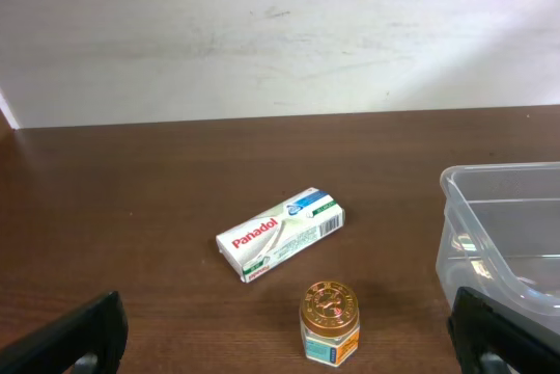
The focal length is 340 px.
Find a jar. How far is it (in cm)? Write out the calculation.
Location: (328, 306)
Endpoints: (301, 324), (359, 324)
Size in pixels = 359 - 301 = 58 px
Physical size ≈ 3.8 cm
Distance from the camera = focal length × physical size / size in pixels = 340 × 3.8 / 58 = 22.3 cm
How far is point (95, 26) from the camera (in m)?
0.544
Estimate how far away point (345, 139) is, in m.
0.531
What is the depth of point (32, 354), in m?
0.062
